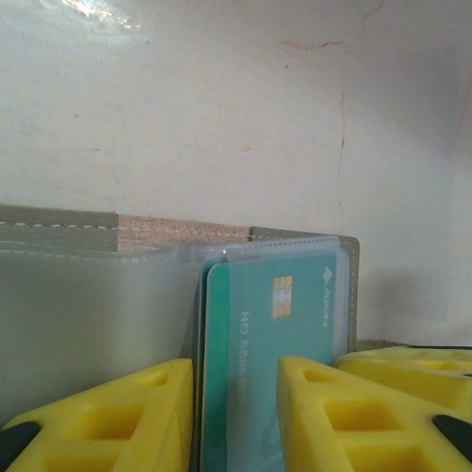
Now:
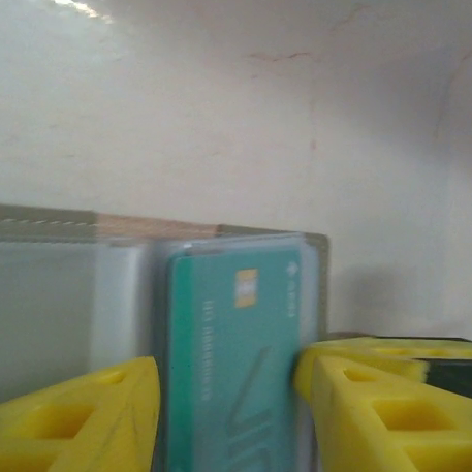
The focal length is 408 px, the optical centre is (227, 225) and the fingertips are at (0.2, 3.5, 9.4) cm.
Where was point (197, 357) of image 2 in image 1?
[233, 374]
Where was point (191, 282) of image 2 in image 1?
[229, 291]
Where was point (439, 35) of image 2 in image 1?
[460, 28]
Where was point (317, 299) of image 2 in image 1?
[348, 306]
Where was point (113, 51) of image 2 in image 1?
[140, 33]
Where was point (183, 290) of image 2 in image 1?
[220, 300]
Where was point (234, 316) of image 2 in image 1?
[270, 327]
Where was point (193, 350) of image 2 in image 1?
[229, 362]
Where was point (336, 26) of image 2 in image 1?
[366, 14]
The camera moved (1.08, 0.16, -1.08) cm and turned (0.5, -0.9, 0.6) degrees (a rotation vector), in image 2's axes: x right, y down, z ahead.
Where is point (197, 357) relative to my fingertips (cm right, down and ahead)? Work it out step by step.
Match in image 1: (233, 374)
Lens distortion: small
Without the rotation = (233, 374) rotated by (-0.5, 0.9, -0.6) degrees = (241, 378)
Shift in x = 241 - 197 = 44 px
Pixels from centre = 241 - 227 = 14 px
Depth = (focal length * move right - pixels from centre * move ahead) / shift = (408 * 1.08 - 14 * (-1.08)) / 44 = (440.64 - (-15.12)) / 44 = 455.76 / 44 = 10.4 cm
Right of the camera = (x - centre x) * depth / focal length = (197 - 227) * 10.4 / 408 = -0.8 cm
Down from the camera = (y - centre y) * depth / focal length = (357 - 225) * 10.4 / 408 = 3.4 cm
From the fingertips = (right, down, depth) - fingertips = (-0.8, 3.4, 10.4) - (0.2, 3.5, 9.4) = (-1.0, -0.1, 1.0) cm
Between the fingers? maybe
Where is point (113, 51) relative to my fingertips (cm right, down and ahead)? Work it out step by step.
Match in image 1: (140, 33)
Lens distortion: small
Without the rotation = (140, 33) rotated by (-0.5, 0.9, -0.6) degrees = (145, 39)
Shift in x = 145 - 113 = 32 px
Pixels from centre = 145 - 227 = -82 px
Depth = (focal length * move right - pixels from centre * move ahead) / shift = (408 * 1.08 - (-82) * (-1.08)) / 32 = (440.64 - 88.56) / 32 = 352.08 / 32 = 11.0 cm
Right of the camera = (x - centre x) * depth / focal length = (113 - 227) * 11.0 / 408 = -3.1 cm
Down from the camera = (y - centre y) * depth / focal length = (51 - 225) * 11.0 / 408 = -4.7 cm
From the fingertips = (right, down, depth) - fingertips = (-3.1, -4.7, 11.0) - (0.2, 3.5, 9.4) = (-3.3, -8.2, 1.6) cm
Between the fingers? no
